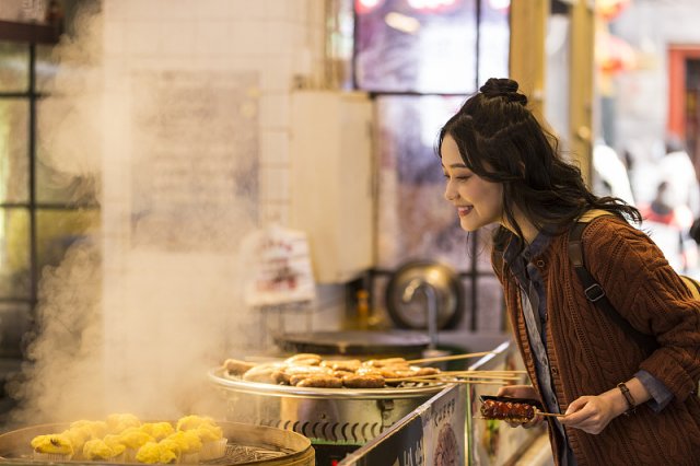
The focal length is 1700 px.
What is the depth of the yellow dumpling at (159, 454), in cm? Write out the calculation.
Edges: (135, 456), (177, 456)
Actual size ≈ 9.8 cm
Size in the image = 177 − 135 = 42 px
Distance = focal length × actual size ÷ size in the image = 1700 × 9.8 ÷ 42 = 396.7 cm
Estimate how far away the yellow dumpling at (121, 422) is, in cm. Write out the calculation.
Edges: (107, 427), (137, 417)
Actual size ≈ 8.1 cm
Size in the image = √((137 − 107)² + (427 − 417)²) = 32 px
Distance = focal length × actual size ÷ size in the image = 1700 × 8.1 ÷ 32 = 430.3 cm
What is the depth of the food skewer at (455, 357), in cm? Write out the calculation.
Edges: (407, 361), (491, 352)
Actual size ≈ 26.9 cm
Size in the image = √((491 − 407)² + (361 − 352)²) = 84 px
Distance = focal length × actual size ÷ size in the image = 1700 × 26.9 ÷ 84 = 544.4 cm
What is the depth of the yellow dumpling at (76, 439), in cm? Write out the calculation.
Edges: (66, 429), (80, 451)
Actual size ≈ 6.5 cm
Size in the image = √((80 − 66)² + (451 − 429)²) = 26 px
Distance = focal length × actual size ÷ size in the image = 1700 × 6.5 ÷ 26 = 425.0 cm
